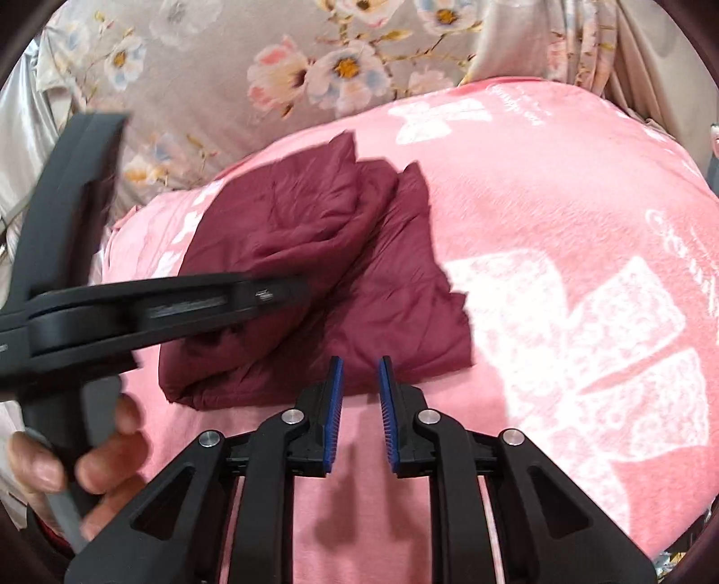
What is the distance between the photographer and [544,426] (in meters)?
0.124

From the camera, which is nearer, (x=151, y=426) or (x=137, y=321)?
(x=137, y=321)

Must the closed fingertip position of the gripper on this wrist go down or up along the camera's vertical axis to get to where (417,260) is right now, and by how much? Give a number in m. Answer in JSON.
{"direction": "up", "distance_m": 0.060}

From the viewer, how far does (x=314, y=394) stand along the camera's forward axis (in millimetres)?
92

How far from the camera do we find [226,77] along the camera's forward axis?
1.533 ft

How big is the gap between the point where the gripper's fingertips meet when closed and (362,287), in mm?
81

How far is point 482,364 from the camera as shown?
0.544 feet

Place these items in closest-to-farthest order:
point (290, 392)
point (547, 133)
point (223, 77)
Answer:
point (290, 392)
point (547, 133)
point (223, 77)

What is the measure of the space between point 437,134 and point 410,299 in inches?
15.70

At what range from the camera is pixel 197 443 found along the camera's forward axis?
6.0cm

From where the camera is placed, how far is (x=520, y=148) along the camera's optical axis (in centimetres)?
33.6

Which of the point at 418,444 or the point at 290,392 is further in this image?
the point at 290,392

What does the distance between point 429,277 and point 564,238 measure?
0.148 meters

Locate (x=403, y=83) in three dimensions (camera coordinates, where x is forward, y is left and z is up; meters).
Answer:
(0.574, -0.117, 0.550)

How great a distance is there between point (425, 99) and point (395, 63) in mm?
128

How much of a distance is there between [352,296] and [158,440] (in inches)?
10.22

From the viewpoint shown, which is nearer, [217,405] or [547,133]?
[217,405]

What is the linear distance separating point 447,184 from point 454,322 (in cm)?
22.0

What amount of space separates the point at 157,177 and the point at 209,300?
0.919 metres

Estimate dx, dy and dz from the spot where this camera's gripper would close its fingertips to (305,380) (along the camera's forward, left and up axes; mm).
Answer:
(39, 36, -21)

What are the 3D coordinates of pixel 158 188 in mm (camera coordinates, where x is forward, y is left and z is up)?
(704, 683, 348)

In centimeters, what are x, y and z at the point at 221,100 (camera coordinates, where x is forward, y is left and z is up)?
(52.1, 35.7, 49.4)

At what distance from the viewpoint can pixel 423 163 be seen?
0.381 meters

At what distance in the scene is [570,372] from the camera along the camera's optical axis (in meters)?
0.138

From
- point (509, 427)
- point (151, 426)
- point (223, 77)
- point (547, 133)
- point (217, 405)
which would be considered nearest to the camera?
point (509, 427)

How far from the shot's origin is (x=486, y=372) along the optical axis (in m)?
0.161

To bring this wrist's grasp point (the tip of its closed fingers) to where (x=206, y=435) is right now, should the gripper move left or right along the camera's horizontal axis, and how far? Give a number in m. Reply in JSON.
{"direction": "left", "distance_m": 0.047}
